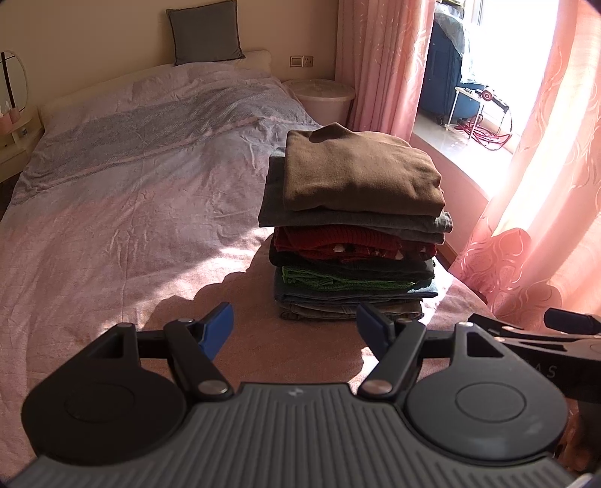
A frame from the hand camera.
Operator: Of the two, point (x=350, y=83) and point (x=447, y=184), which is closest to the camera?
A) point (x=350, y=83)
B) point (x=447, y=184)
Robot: B
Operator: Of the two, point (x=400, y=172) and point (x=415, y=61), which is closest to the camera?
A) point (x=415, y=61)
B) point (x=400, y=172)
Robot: B
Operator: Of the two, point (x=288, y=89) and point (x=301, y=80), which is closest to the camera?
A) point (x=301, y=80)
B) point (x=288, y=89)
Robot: B
